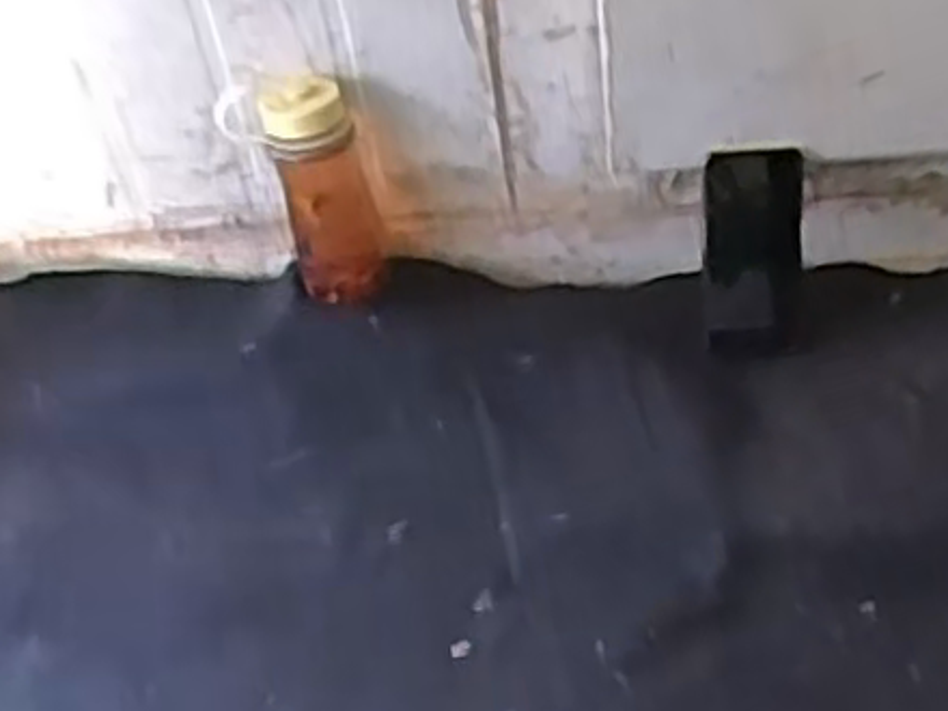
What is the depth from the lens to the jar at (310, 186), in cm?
106.6
